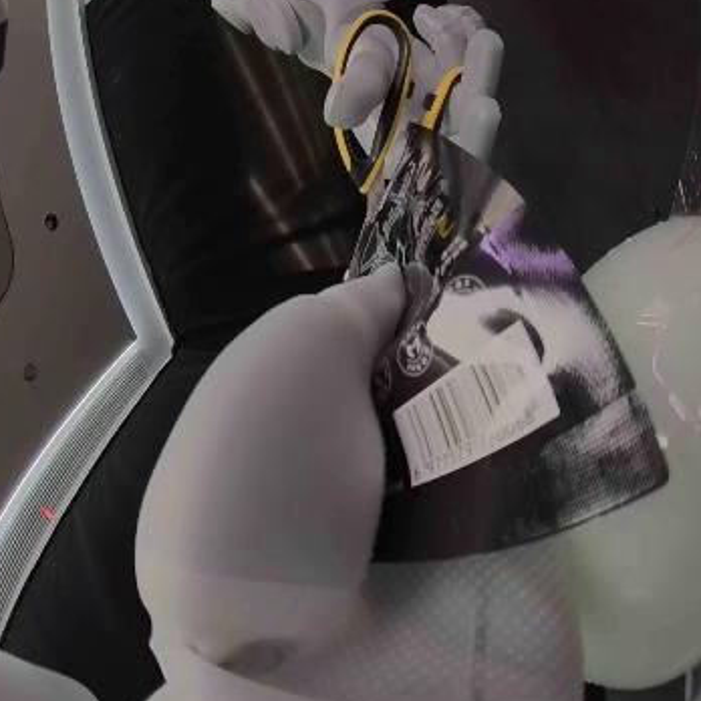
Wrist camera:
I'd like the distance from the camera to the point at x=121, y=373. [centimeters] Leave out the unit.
103.1
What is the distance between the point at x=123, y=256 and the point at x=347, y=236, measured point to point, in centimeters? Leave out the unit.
103.3
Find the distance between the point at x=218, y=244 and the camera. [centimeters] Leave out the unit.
105.0
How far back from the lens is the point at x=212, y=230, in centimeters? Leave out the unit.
101.9
